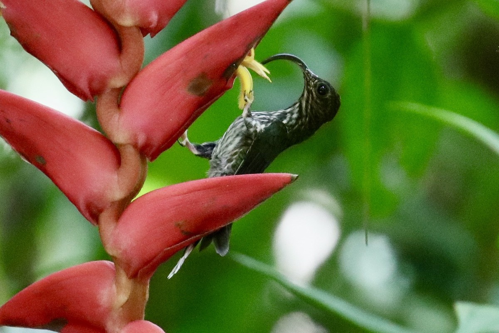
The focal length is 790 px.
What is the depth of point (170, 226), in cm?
29.6
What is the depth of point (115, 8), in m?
0.297
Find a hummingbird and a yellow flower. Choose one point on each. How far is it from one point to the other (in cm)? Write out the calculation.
Hummingbird: at (264, 139), depth: about 34.9 cm
Yellow flower: at (248, 79), depth: about 33.4 cm
Difference across the image: about 2.6 cm
Depth difference = 34.9 - 33.4 = 1.5 cm
Total distance = sqrt(difference across the image^2 + depth difference^2) = sqrt(2.6^2 + 1.5^2) = 3.0 cm
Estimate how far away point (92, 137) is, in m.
0.300
